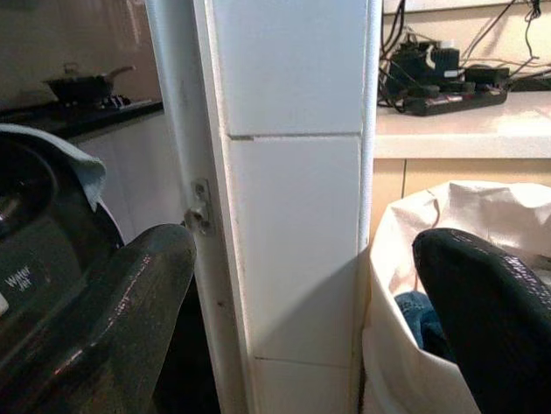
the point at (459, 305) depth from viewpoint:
0.080 m
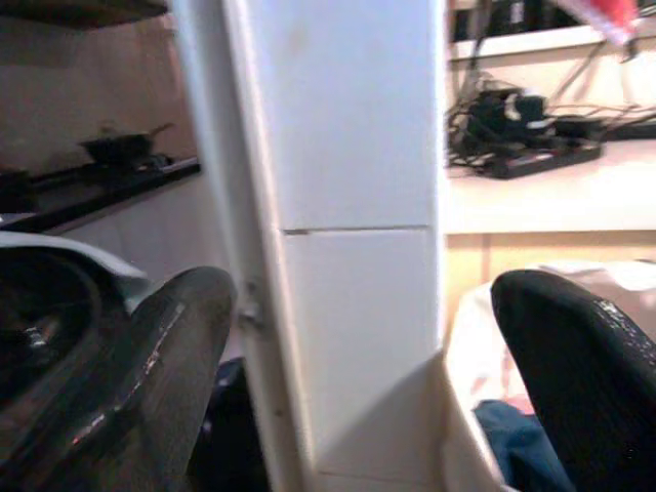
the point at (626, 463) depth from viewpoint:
0.061 m
